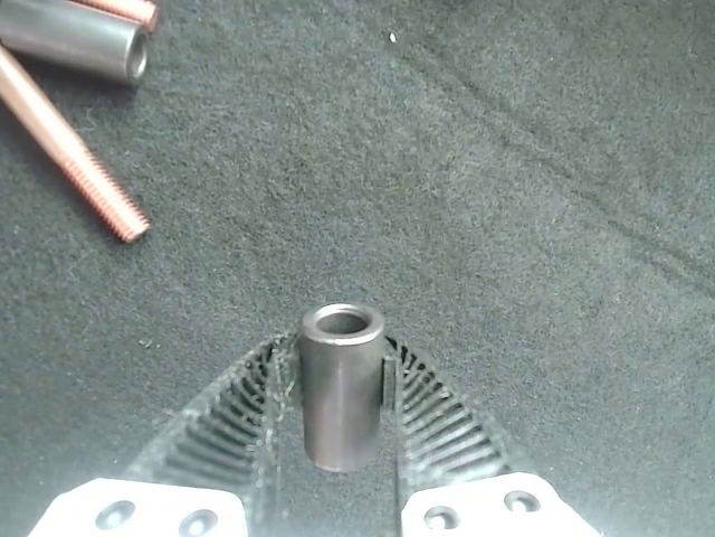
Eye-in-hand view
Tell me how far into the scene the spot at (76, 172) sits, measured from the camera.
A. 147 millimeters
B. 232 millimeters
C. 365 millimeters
A
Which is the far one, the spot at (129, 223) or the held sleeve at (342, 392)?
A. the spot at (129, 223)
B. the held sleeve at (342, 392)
A
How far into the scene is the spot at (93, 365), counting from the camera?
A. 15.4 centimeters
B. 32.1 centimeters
A
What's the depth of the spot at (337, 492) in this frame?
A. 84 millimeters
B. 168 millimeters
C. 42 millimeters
B
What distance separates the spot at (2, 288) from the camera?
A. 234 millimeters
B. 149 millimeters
B
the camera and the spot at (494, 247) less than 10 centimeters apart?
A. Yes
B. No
B
